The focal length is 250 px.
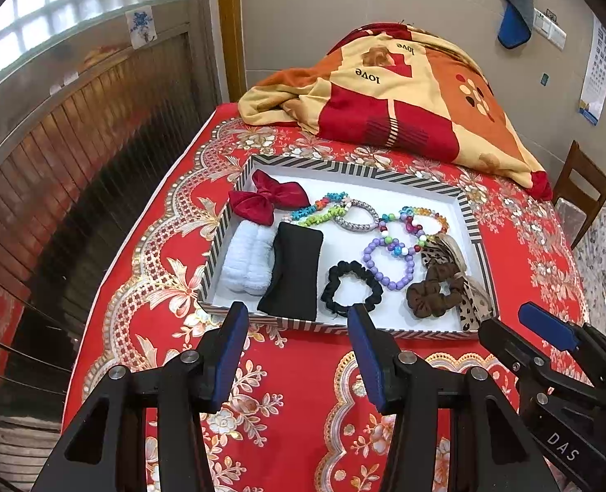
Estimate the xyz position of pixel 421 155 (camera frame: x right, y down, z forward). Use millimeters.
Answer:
(228, -174, 430)

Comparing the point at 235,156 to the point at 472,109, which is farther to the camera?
the point at 472,109

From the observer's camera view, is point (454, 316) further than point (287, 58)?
No

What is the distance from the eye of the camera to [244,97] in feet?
1.47

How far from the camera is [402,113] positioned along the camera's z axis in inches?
16.16

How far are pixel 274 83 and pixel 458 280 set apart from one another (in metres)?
0.47

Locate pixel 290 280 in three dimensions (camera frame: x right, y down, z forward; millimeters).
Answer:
(-12, 31, 232)

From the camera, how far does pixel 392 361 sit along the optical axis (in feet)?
0.26

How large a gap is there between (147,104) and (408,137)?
1.675 ft

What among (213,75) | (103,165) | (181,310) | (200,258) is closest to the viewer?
(181,310)

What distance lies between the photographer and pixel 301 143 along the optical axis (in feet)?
1.39

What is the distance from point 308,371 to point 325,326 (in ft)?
0.17

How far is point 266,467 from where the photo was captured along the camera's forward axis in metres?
0.17

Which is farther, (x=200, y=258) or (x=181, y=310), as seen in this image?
(x=200, y=258)

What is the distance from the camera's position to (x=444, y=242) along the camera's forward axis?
27.1cm

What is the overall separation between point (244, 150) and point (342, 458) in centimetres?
45.1

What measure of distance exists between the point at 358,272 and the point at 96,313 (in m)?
0.33

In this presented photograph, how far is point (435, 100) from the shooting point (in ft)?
1.39

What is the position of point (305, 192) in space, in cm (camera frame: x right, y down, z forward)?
(0.4, -7.2, 33.5)

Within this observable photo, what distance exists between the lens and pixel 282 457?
17.2 cm

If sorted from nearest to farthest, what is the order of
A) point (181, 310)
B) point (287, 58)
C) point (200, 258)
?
1. point (181, 310)
2. point (200, 258)
3. point (287, 58)

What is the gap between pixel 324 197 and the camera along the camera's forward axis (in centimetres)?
33.3

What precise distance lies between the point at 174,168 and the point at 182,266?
0.670ft
